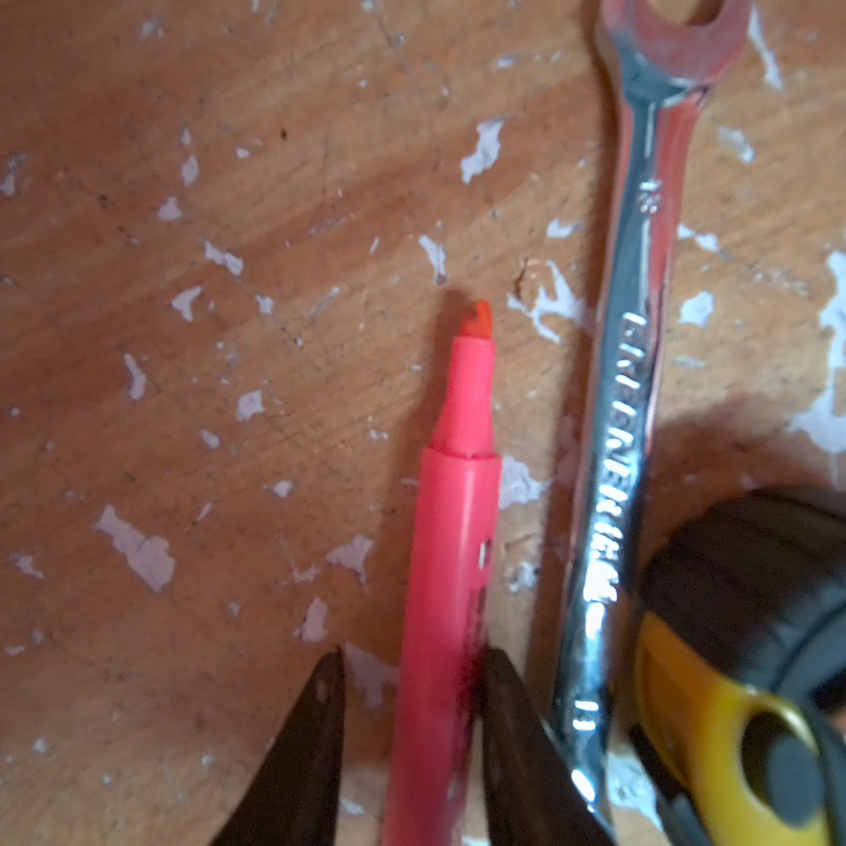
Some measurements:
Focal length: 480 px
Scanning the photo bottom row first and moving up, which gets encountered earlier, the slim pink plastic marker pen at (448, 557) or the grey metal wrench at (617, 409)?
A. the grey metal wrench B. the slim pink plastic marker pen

B.

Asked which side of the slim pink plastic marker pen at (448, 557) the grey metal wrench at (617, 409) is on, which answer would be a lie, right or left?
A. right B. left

B.

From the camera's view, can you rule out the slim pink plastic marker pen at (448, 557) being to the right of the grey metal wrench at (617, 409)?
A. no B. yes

B.

